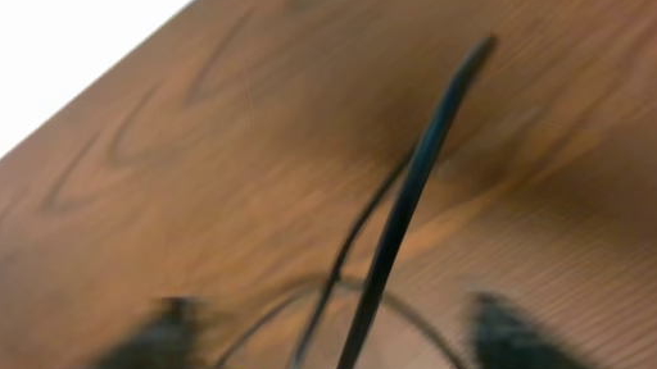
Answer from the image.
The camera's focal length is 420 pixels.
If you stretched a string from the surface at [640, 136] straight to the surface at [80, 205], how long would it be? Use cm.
That's roughly 48.8 cm.
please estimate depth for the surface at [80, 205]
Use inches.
About 16.6 in.
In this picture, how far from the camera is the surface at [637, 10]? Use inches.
11.7 in or so.
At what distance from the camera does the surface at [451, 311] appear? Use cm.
About 28.7 cm from the camera.
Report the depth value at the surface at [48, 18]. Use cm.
38.2 cm, roughly.
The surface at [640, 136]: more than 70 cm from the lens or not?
No
